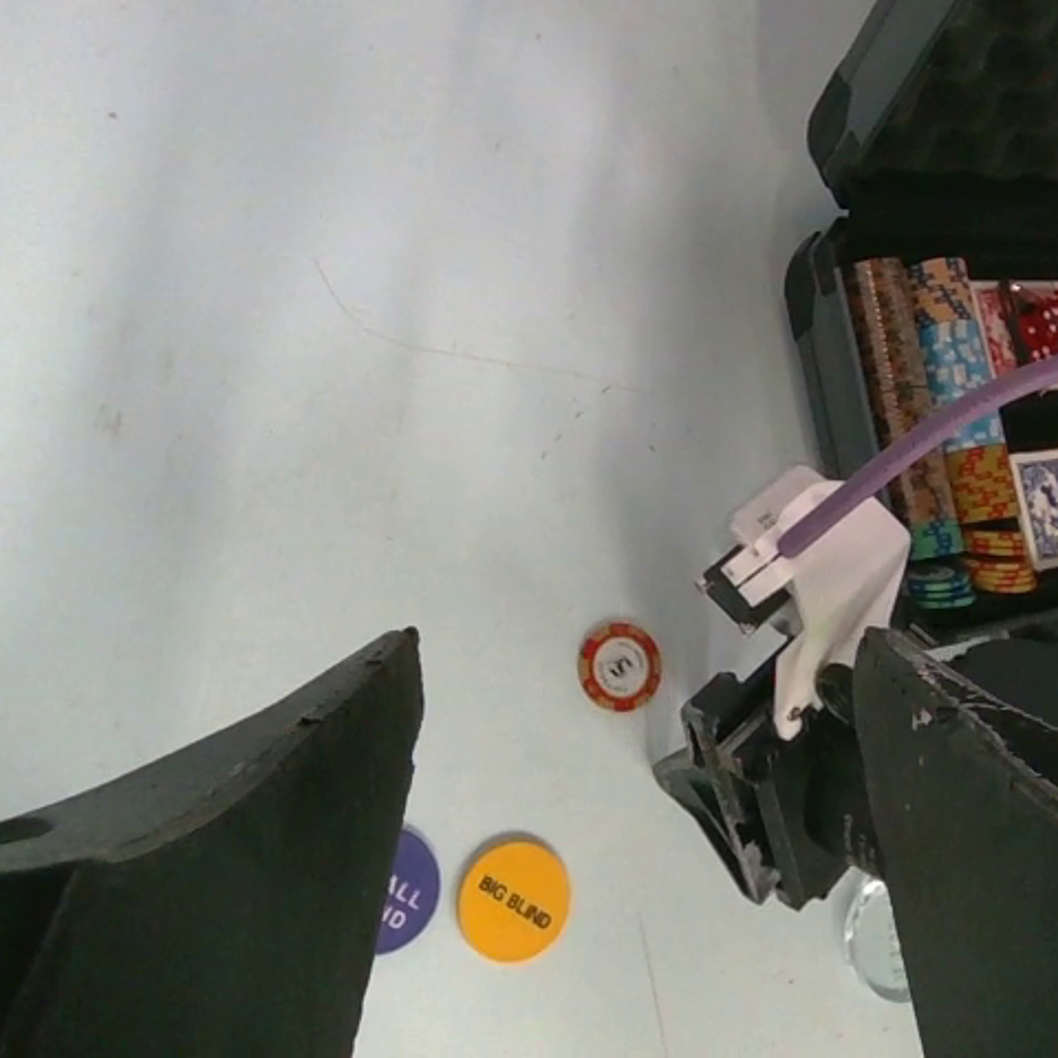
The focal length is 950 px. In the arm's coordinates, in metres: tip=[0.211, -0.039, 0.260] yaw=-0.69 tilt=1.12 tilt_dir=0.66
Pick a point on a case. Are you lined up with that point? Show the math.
Case: pixel (1043, 133)
Where the gripper would land if it went straight down: (377, 695)
Error right in the image ≈ 0.302 m
Error up in the image ≈ 0.282 m
Image right, in the arm's axes = (cos(yaw), sin(yaw)) = (cos(-0.69), sin(-0.69)) = (0.771, -0.637)
Image up, in the arm's axes = (-sin(yaw), cos(yaw)) = (0.637, 0.771)
Move = error right × image right + error up × image up = 0.302 × (0.771, -0.637) + 0.282 × (0.637, 0.771) = (0.412, 0.025) m
New position = tip + move = (0.211, -0.039) + (0.412, 0.025) = (0.623, -0.014) m
Length of the move = √(0.412² + 0.025²) = 0.413 m
Lined up (within 0.02 m)? 0.413 ≥ 0.02, so no
